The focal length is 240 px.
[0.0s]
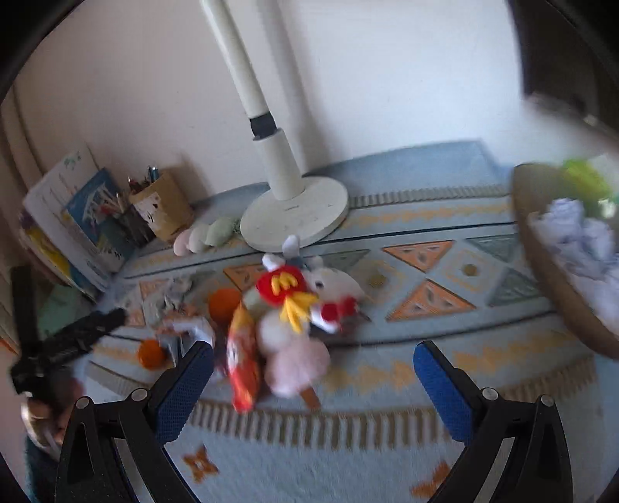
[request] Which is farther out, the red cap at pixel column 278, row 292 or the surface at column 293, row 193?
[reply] surface at column 293, row 193
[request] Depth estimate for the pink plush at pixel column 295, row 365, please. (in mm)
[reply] 173
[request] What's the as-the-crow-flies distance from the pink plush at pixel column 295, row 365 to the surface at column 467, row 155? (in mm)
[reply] 391
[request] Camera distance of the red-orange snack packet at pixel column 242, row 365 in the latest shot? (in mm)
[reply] 170
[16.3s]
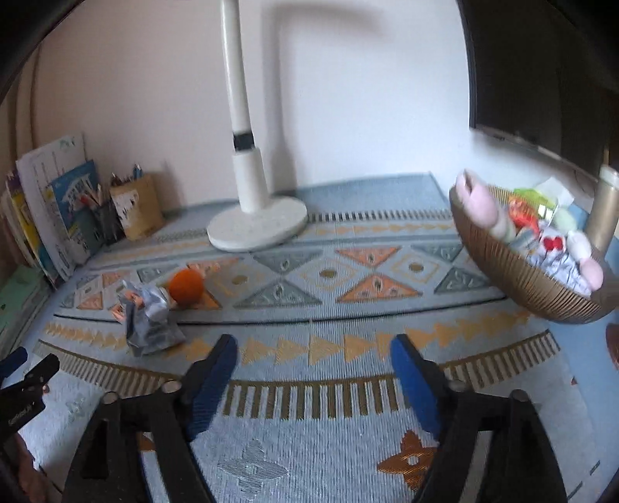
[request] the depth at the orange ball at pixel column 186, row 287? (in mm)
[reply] 224
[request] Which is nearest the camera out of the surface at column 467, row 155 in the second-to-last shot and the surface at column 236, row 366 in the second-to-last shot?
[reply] surface at column 236, row 366 in the second-to-last shot
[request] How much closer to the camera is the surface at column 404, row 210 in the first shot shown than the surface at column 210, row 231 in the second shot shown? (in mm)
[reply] 49
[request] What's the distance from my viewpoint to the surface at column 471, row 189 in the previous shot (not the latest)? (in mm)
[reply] 284
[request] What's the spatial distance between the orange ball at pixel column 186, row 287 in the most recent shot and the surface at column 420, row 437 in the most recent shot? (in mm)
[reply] 245
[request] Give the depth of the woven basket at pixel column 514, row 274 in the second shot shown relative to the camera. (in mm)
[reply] 146
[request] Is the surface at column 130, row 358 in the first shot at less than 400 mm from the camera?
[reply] yes
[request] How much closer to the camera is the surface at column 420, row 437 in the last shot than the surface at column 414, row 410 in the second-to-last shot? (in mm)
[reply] 32
